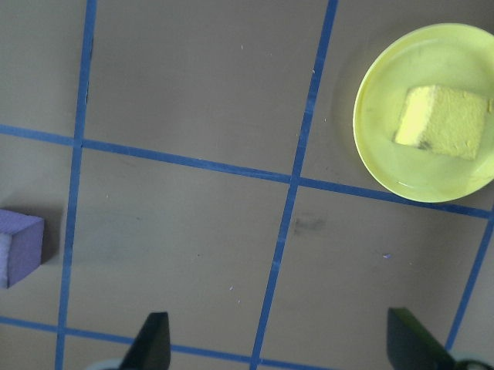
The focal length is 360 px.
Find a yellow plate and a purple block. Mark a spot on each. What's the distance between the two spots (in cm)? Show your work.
Yellow plate: at (448, 54), depth ≈ 37.6 cm
Purple block: at (21, 230), depth ≈ 37.5 cm
Offset across the image ≈ 48.8 cm
Depth offset = 37.6 - 37.5 = 0.1 cm
Distance = sqrt(offset across the image^2 + depth offset^2) = sqrt(48.8^2 + 0.1^2) = 48.8 cm
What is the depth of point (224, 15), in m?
0.369
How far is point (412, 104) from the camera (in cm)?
36.6
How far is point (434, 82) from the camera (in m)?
0.382
